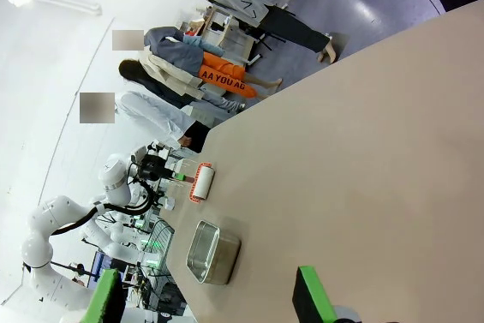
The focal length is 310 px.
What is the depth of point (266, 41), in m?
3.905
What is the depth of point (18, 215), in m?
3.745
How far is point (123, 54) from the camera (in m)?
3.954
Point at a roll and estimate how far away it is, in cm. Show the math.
Location: (206, 175)
Edge pixels: (198, 198), (208, 167)
Size in pixels = √((208 − 198)² + (198 − 167)²) = 33 px
Real size ≈ 10.4 cm
Depth = focal length × real size / size in pixels = 310 × 10.4 / 33 = 97.7 cm
